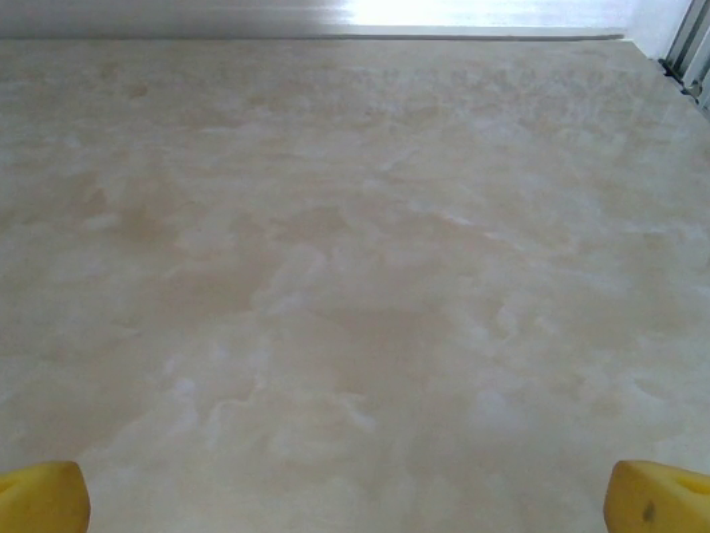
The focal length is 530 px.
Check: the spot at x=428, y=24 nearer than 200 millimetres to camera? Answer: No.
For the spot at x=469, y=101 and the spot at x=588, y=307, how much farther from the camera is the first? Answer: 124 millimetres.
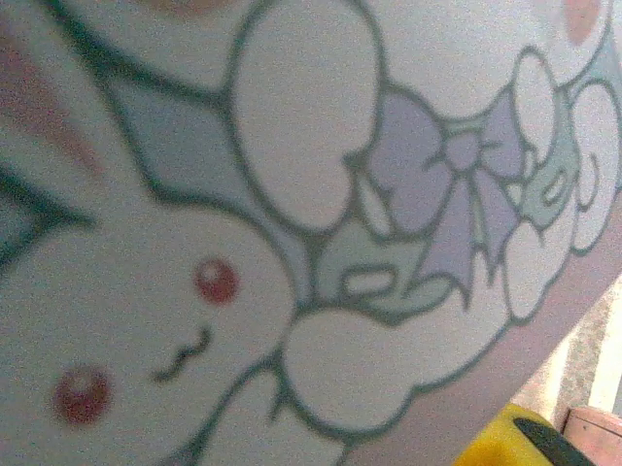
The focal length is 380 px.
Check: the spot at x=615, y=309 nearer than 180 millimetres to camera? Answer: No.
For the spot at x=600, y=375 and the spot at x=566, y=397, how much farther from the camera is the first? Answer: 66 millimetres.
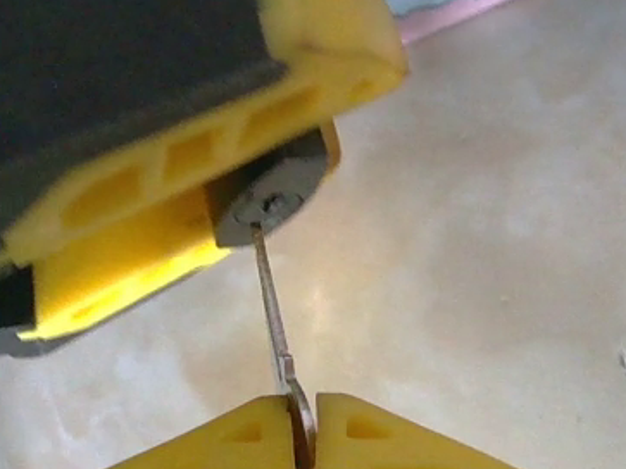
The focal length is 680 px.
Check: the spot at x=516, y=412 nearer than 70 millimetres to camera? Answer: No.
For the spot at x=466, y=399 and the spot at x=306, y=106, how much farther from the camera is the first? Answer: 37 millimetres.
